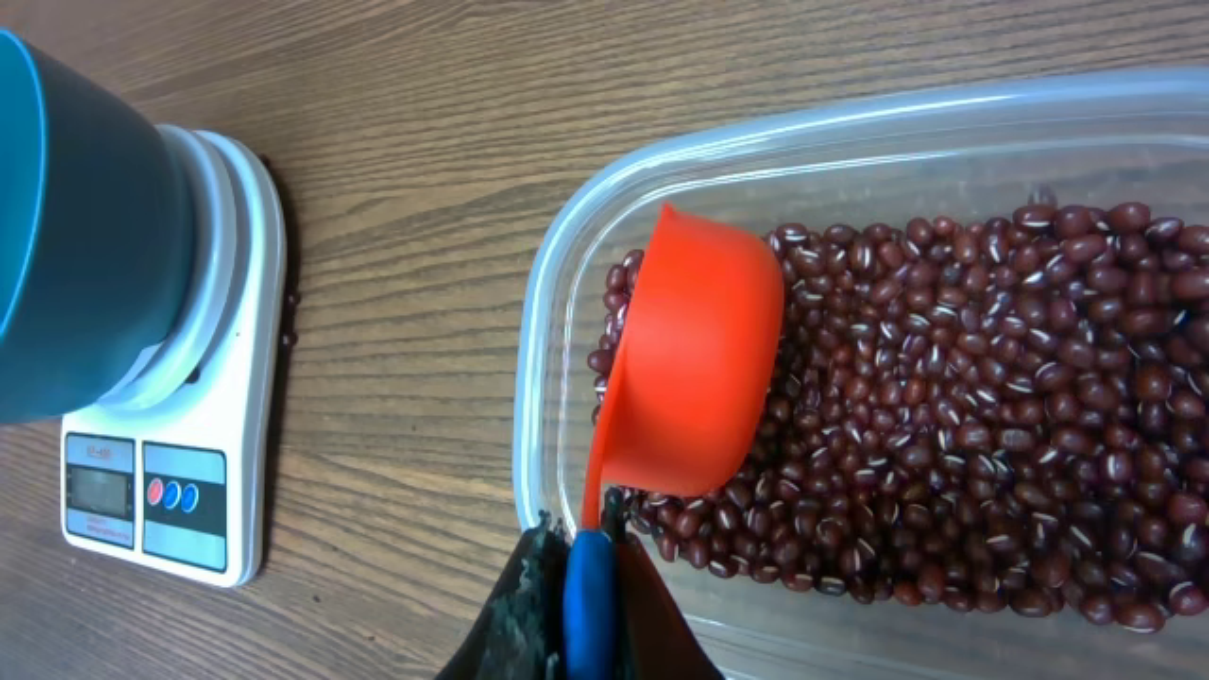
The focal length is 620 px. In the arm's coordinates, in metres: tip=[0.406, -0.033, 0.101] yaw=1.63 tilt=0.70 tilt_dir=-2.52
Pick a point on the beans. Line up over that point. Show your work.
Beans: at (983, 416)
Spot straight below the gripper: (713, 509)
Gap right in the image ≈ 0.063 m
Gap up in the image ≈ 0.023 m
Image right, in the arm's axes = (cos(yaw), sin(yaw)) = (cos(1.63), sin(1.63)) = (-0.059, 0.998)
Image up, in the arm's axes = (-sin(yaw), cos(yaw)) = (-0.998, -0.059)
Move = gap right · image right + gap up · image up = 0.063 · (-0.059, 0.998) + 0.023 · (-0.998, -0.059) = (-0.027, 0.062) m
Goal = tip + move = (0.406, -0.033) + (-0.027, 0.062) = (0.379, 0.029) m
Distance to move = √((-0.027)² + 0.062²) = 0.068 m
Lined up to begin with (within 0.02 m)? 0.068 ≥ 0.02, so no
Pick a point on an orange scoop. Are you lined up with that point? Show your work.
Orange scoop: at (699, 359)
Spot straight below the gripper: (713, 509)
Gap right in the image ≈ 0.011 m, after correcting for the viewing angle (in raw pixels, the point is left of the landing spot)
Gap up in the image ≈ 0.033 m
Image right, in the arm's axes = (cos(yaw), sin(yaw)) = (cos(1.63), sin(1.63)) = (-0.059, 0.998)
Image up, in the arm's axes = (-sin(yaw), cos(yaw)) = (-0.998, -0.059)
Move = gap right · image right + gap up · image up = 0.011 · (-0.059, 0.998) + 0.033 · (-0.998, -0.059) = (-0.034, 0.009) m
Goal = tip + move = (0.406, -0.033) + (-0.034, 0.009) = (0.372, -0.024) m
Distance to move = √((-0.034)² + 0.009²) = 0.035 m
Lined up (within 0.02 m)? 0.035 ≥ 0.02, so no
